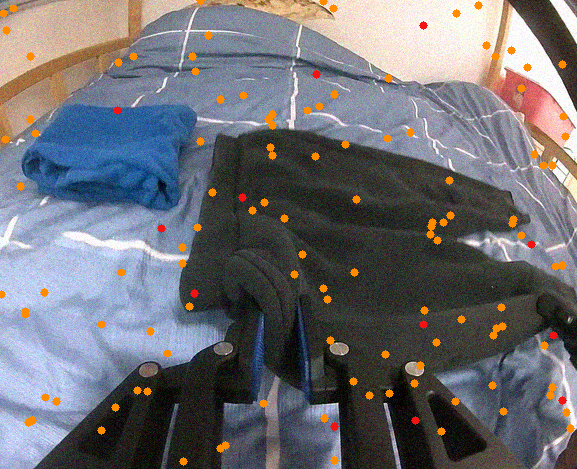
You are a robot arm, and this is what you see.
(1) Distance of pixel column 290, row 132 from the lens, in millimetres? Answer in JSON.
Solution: {"result_mm": 288}
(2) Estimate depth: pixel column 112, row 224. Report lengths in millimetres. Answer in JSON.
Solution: {"result_mm": 188}
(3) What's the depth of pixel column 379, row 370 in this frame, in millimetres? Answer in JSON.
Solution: {"result_mm": 65}
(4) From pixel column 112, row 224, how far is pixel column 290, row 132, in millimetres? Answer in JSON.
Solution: {"result_mm": 226}
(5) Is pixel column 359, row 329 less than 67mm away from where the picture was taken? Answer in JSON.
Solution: {"result": false}
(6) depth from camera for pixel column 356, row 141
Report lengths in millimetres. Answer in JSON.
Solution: {"result_mm": 370}
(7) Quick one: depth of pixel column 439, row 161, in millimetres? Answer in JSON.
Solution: {"result_mm": 382}
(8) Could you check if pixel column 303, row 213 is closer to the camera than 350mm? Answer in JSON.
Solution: {"result": true}
